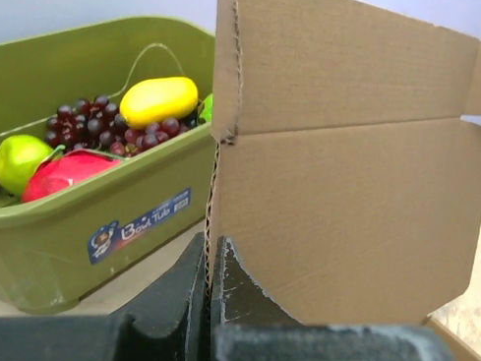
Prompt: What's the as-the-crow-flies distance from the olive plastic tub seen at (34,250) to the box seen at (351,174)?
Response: approx. 24 centimetres

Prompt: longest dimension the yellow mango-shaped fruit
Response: approx. 11 centimetres

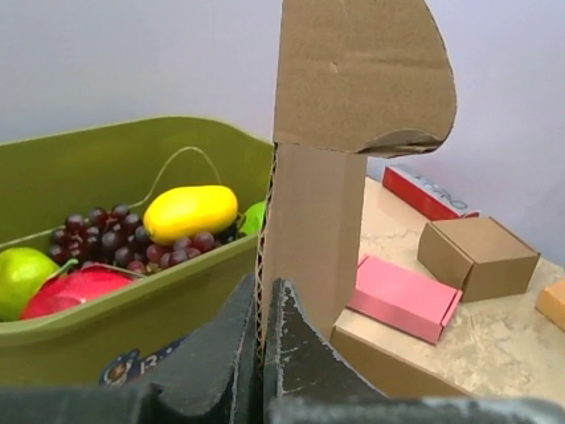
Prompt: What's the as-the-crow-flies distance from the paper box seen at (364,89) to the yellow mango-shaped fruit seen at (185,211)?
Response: approx. 45 centimetres

